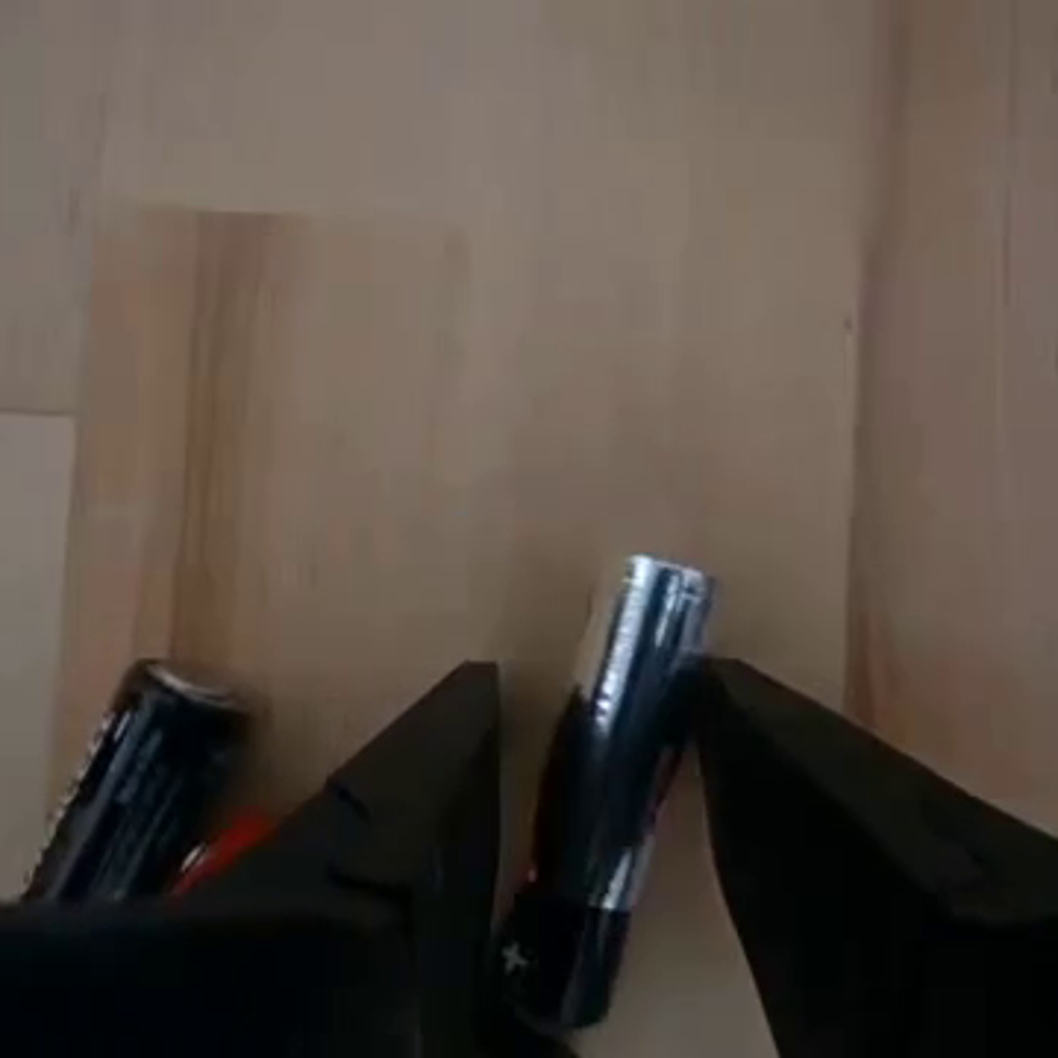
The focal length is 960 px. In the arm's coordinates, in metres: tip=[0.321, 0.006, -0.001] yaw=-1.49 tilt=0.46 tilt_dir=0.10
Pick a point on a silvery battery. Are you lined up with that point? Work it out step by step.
Silvery battery: at (609, 771)
Going straight down, the gripper lands at: (608, 703)
Error right in the picture ≈ -0.001 m
Error up in the picture ≈ -0.007 m
Picture right, in the arm's axes = (cos(yaw), sin(yaw)) = (cos(-1.49), sin(-1.49)) = (0.081, -0.997)
Picture up, in the arm's axes = (-sin(yaw), cos(yaw)) = (0.997, 0.081)
Move = error right · picture right + error up · picture up = -0.001 · (0.081, -0.997) + (-0.007) · (0.997, 0.081) = (-0.007, 0.000) m
Goal = tip + move = (0.321, 0.006) + (-0.007, 0.000) = (0.314, 0.006) m
Distance to move = √((-0.007)² + 0.000²) = 0.007 m
Lined up (within 0.02 m)? 0.007 < 0.02, so yes
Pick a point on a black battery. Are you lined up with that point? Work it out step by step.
Black battery: at (133, 780)
Going straight down, the gripper lands at: (608, 703)
Error right in the picture ≈ -0.051 m
Error up in the picture ≈ -0.007 m
Picture right, in the arm's axes = (cos(yaw), sin(yaw)) = (cos(-1.49), sin(-1.49)) = (0.081, -0.997)
Picture up, in the arm's axes = (-sin(yaw), cos(yaw)) = (0.997, 0.081)
Move = error right · picture right + error up · picture up = -0.051 · (0.081, -0.997) + (-0.007) · (0.997, 0.081) = (-0.011, 0.050) m
Goal = tip + move = (0.321, 0.006) + (-0.011, 0.050) = (0.310, 0.056) m
Distance to move = √((-0.011)² + 0.050²) = 0.051 m
Lined up (within 0.02 m)? 0.051 ≥ 0.02, so no
